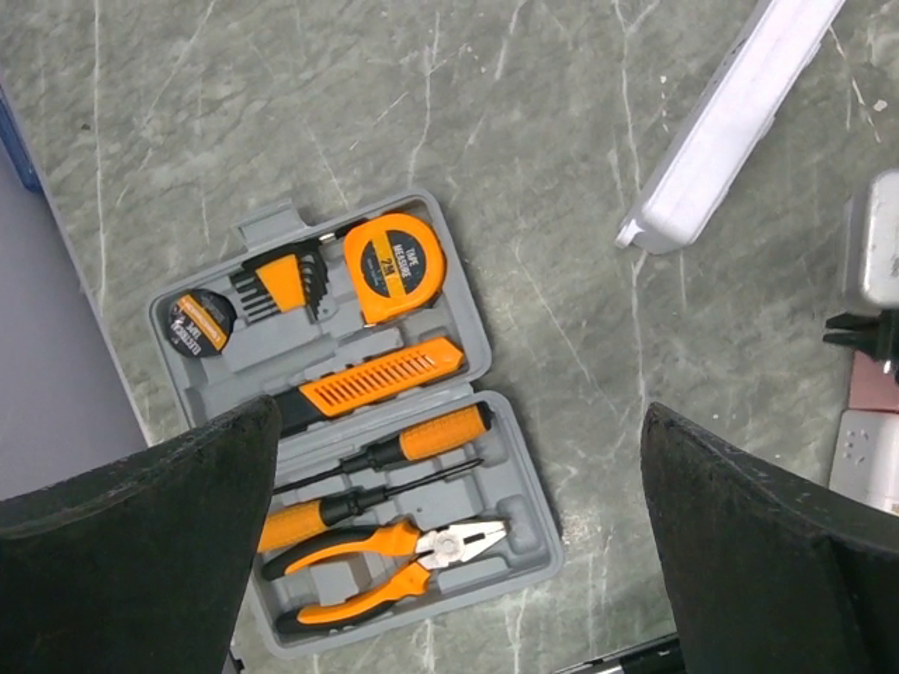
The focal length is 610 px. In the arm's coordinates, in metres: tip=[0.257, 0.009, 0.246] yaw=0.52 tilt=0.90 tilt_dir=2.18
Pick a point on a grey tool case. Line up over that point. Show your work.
Grey tool case: at (285, 350)
Spot straight below the gripper: (518, 371)
Gap right in the image ≈ -0.146 m
Gap up in the image ≈ 0.012 m
Image right, in the arm's axes = (cos(yaw), sin(yaw)) = (cos(0.52), sin(0.52)) = (0.868, 0.497)
Image up, in the arm's axes = (-sin(yaw), cos(yaw)) = (-0.497, 0.868)
Move = gap right × image right + gap up × image up = -0.146 × (0.868, 0.497) + 0.012 × (-0.497, 0.868) = (-0.133, -0.062) m
Target = tip + move = (0.257, 0.009) + (-0.133, -0.062) = (0.124, -0.053) m
Length of the move = √((-0.133)² + (-0.062)²) = 0.147 m
Lined up to begin with (within 0.02 m)? 0.147 ≥ 0.02, so no
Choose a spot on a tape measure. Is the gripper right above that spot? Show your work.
Tape measure: at (392, 246)
Spot straight below the gripper: (518, 371)
Gap right in the image ≈ -0.074 m
Gap up in the image ≈ 0.076 m
Image right, in the arm's axes = (cos(yaw), sin(yaw)) = (cos(0.52), sin(0.52)) = (0.868, 0.497)
Image up, in the arm's axes = (-sin(yaw), cos(yaw)) = (-0.497, 0.868)
Move = gap right × image right + gap up × image up = -0.074 × (0.868, 0.497) + 0.076 × (-0.497, 0.868) = (-0.102, 0.029) m
Target = tip + move = (0.257, 0.009) + (-0.102, 0.029) = (0.155, 0.038) m
Length of the move = √((-0.102)² + 0.029²) = 0.106 m
Lined up (within 0.02 m)? 0.106 ≥ 0.02, so no
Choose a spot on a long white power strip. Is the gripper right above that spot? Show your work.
Long white power strip: at (777, 42)
Spot straight below the gripper: (518, 371)
Gap right in the image ≈ 0.128 m
Gap up in the image ≈ 0.163 m
Image right, in the arm's axes = (cos(yaw), sin(yaw)) = (cos(0.52), sin(0.52)) = (0.868, 0.497)
Image up, in the arm's axes = (-sin(yaw), cos(yaw)) = (-0.497, 0.868)
Move = gap right × image right + gap up × image up = 0.128 × (0.868, 0.497) + 0.163 × (-0.497, 0.868) = (0.030, 0.205) m
Target = tip + move = (0.257, 0.009) + (0.030, 0.205) = (0.287, 0.214) m
Length of the move = √(0.030² + 0.205²) = 0.207 m
Lined up (within 0.02 m)? 0.207 ≥ 0.02, so no
